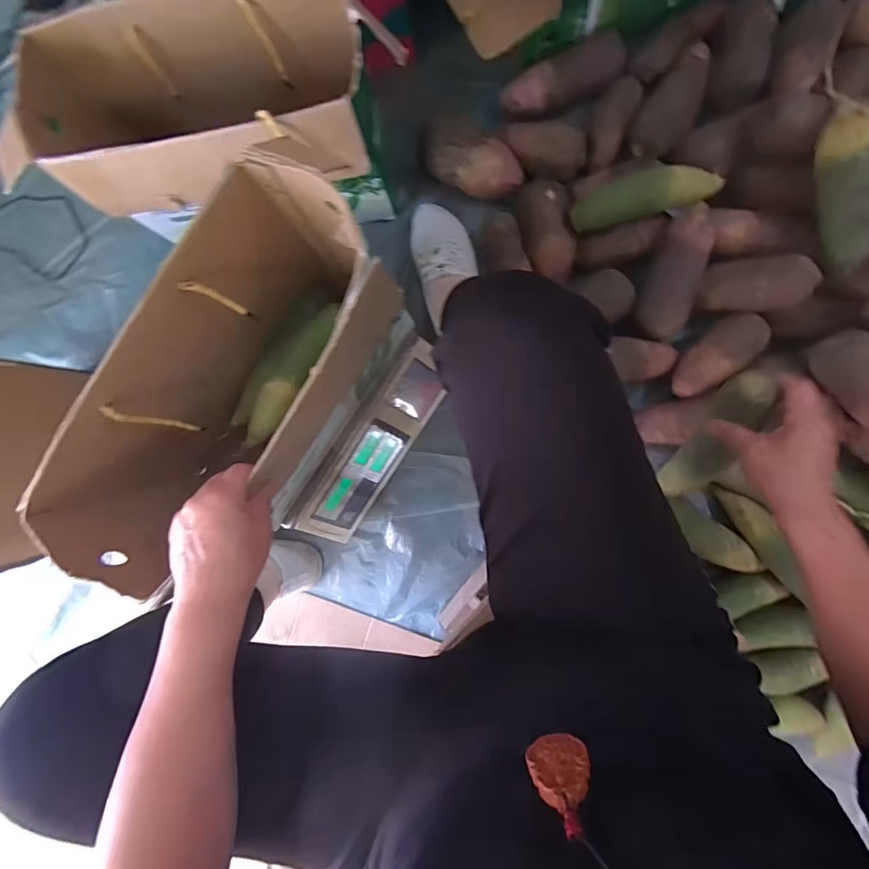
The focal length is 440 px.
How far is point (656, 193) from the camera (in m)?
0.568
